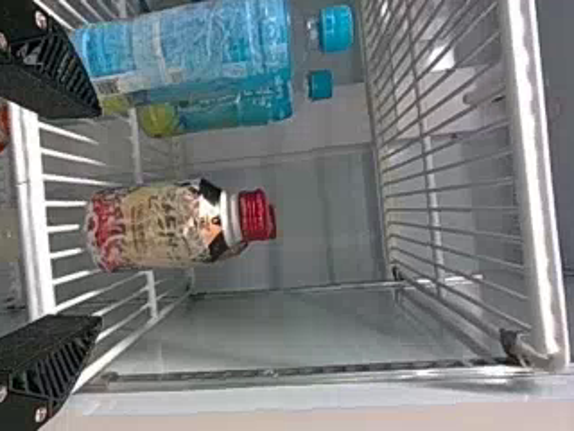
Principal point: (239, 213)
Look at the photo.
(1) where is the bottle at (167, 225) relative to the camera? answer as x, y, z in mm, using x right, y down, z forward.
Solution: [-50, 8, 270]
